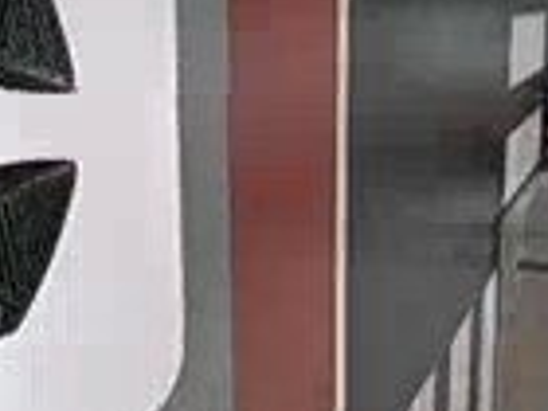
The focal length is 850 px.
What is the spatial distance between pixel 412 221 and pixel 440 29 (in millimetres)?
1062

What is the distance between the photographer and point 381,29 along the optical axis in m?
3.536

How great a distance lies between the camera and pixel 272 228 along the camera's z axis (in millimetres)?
3143

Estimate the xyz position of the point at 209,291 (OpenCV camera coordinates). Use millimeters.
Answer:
(-196, 268, 2778)

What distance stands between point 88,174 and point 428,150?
404.1cm

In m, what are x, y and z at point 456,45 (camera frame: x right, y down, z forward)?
(1.058, -0.929, 4.788)

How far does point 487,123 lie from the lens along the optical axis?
5745mm

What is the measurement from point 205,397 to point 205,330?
20.1 centimetres

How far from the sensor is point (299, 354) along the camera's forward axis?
3.226 m

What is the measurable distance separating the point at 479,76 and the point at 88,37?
17.201 feet

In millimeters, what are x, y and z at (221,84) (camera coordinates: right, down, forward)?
(-163, -391, 2727)

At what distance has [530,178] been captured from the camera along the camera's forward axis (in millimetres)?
7651

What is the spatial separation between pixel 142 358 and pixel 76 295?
8.8cm

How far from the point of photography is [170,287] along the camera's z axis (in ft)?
1.949

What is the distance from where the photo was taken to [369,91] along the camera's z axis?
11.347 ft

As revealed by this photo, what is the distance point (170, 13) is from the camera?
1.777 feet

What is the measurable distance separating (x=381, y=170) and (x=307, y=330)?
85.5 centimetres

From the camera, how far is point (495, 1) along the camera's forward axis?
5.731 metres
